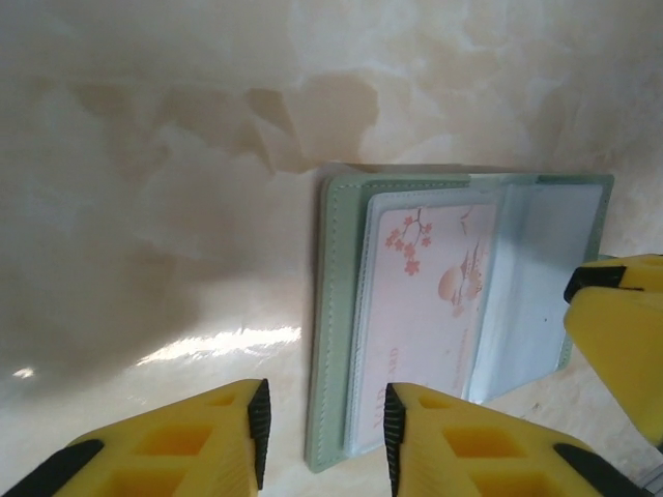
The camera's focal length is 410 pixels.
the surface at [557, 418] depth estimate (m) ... 0.249
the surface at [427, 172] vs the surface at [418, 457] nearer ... surface at [418, 457]
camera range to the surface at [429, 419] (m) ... 0.071
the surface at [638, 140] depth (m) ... 0.204
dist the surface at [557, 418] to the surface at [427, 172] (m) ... 0.204
